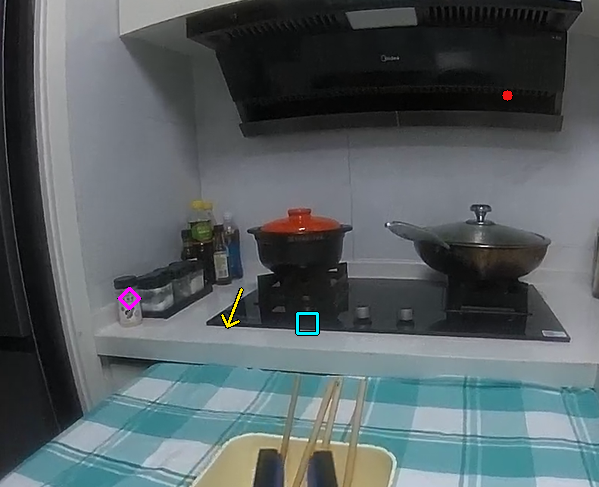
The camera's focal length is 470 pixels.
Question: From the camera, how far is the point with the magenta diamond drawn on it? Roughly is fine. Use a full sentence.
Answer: From the lens, the point with the magenta diamond drawn on it is about 99 cm away.

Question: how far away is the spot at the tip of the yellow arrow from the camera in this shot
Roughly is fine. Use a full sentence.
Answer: In camera coordinates, the spot at the tip of the yellow arrow has a depth of 96 cm.

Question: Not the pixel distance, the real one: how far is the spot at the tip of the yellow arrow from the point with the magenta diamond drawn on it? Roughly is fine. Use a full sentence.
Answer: The segment joining the spot at the tip of the yellow arrow and the point with the magenta diamond drawn on it has a length of 24 cm.

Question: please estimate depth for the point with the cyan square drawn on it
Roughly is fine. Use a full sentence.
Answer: The point with the cyan square drawn on it lies at roughly 94 cm from the camera.

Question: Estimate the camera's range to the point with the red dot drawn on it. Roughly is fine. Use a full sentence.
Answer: Relative to the camera, the point with the red dot drawn on it sits at a depth of 106 cm.

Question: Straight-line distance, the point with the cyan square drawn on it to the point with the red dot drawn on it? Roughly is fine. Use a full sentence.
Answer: The distance from the point with the cyan square drawn on it to the point with the red dot drawn on it is 76 cm.

